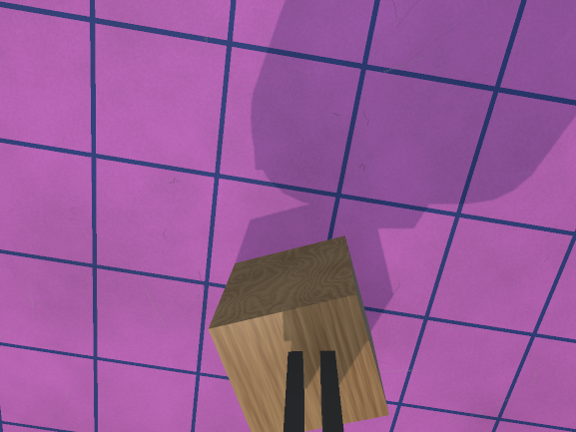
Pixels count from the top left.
[request] How far away does the block seen at (x=296, y=319) sit from the point where this was shot (mm)?
[reply] 111 mm
[request] Point (x=164, y=329) or point (x=433, y=9), which one's closer?
[reply] Point (x=433, y=9)
[request] Which of point (x=42, y=285) and point (x=98, y=112) is at the greater distance from the camera?
[reply] Point (x=42, y=285)
[request] how far apart point (x=95, y=43) and the block seen at (x=296, y=319)
[mm]
[reply] 103 mm
[request] Could you work out the distance between point (x=100, y=160) and point (x=164, y=329) (mm)?
[reply] 68 mm
